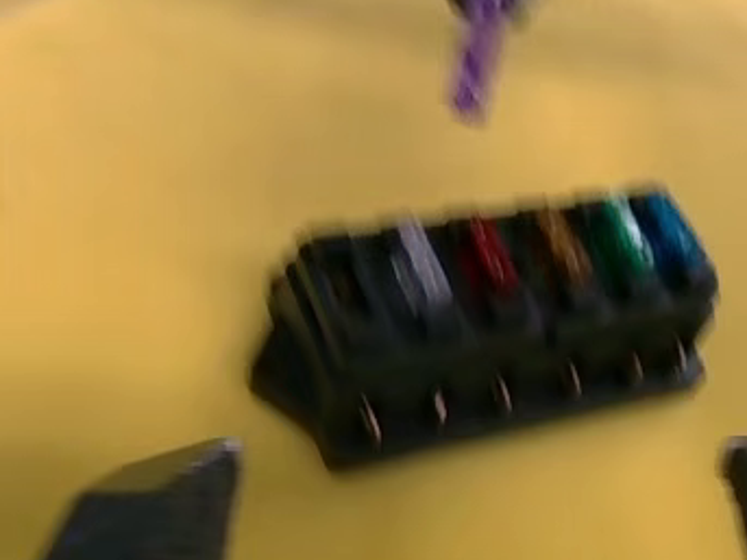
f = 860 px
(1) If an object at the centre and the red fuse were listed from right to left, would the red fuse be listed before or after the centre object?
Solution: before
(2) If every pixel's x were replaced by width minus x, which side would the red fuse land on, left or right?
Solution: left
